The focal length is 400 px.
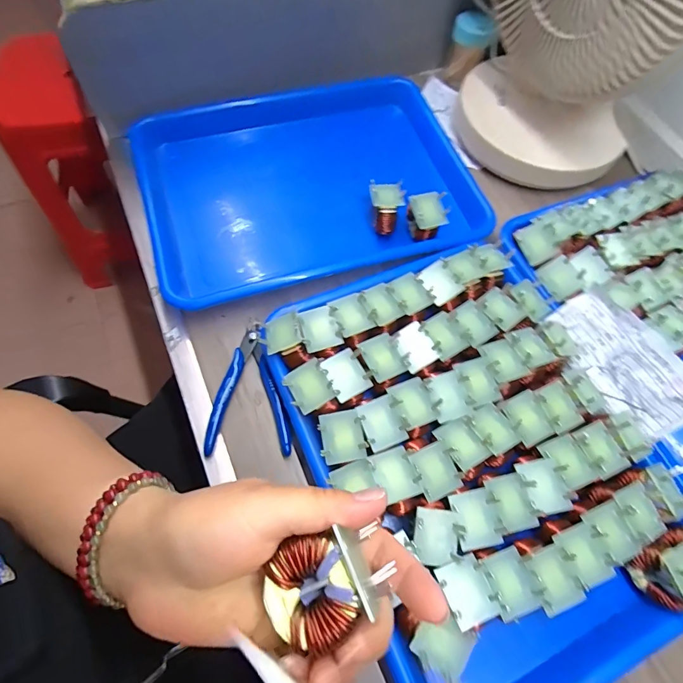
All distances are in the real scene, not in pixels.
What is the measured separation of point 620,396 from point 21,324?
1.888 meters

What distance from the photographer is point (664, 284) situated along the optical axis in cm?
36.4

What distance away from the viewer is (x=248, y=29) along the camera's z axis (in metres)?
0.438

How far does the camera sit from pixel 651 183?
1.370ft

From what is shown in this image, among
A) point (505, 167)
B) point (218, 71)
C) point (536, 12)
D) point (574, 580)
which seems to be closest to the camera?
point (574, 580)

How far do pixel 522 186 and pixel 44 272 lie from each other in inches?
63.64

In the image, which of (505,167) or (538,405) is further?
(505,167)

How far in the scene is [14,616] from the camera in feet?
0.538

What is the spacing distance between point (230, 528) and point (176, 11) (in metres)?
0.472

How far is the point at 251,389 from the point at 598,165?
445 millimetres

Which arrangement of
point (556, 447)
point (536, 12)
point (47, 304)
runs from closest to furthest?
point (556, 447) → point (536, 12) → point (47, 304)

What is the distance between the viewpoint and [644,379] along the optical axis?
31.2cm

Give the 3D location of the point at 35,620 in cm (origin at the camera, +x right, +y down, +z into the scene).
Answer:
(-13.0, 11.8, 17.0)

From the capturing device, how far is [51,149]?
0.799 metres

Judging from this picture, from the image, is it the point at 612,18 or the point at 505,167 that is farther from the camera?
the point at 505,167

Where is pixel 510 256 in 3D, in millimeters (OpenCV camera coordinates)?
(154, -77, 363)

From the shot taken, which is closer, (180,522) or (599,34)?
(180,522)

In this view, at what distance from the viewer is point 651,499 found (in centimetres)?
28.8

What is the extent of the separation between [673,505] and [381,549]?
235mm

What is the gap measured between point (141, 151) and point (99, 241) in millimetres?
684

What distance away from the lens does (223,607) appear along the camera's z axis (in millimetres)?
172

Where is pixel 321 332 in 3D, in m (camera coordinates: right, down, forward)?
(-0.016, -0.007, 0.324)

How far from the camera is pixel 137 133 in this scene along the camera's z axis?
43.1 cm
